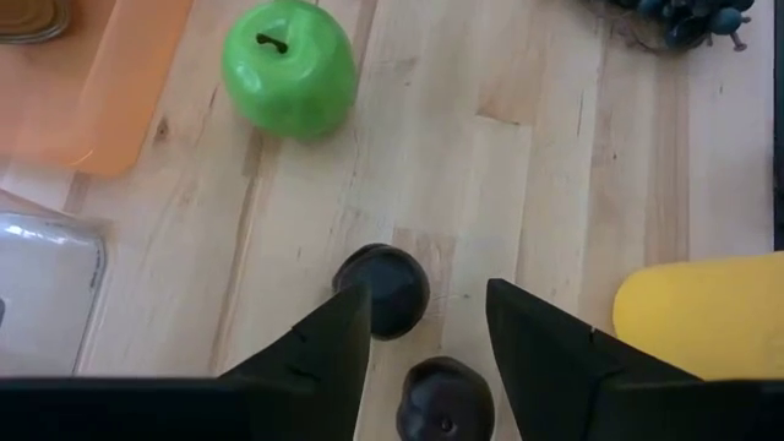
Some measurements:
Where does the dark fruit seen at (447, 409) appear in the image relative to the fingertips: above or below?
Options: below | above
below
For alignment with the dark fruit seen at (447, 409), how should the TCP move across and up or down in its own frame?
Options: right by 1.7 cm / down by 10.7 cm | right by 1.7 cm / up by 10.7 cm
right by 1.7 cm / down by 10.7 cm
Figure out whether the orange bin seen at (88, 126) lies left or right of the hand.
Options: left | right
left
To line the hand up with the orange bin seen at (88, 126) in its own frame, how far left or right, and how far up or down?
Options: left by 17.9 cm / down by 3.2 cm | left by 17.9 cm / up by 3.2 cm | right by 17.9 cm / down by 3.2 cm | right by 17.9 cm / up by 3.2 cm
left by 17.9 cm / up by 3.2 cm
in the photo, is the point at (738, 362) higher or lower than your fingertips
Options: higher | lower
lower
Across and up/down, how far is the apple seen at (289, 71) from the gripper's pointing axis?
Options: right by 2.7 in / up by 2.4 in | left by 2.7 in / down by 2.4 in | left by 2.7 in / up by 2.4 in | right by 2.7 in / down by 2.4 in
left by 2.7 in / up by 2.4 in
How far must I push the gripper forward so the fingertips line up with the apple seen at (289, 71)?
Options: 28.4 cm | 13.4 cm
13.4 cm
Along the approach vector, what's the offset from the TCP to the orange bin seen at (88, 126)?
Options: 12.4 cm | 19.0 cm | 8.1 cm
12.4 cm
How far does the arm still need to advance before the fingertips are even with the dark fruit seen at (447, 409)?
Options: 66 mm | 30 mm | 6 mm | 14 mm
66 mm
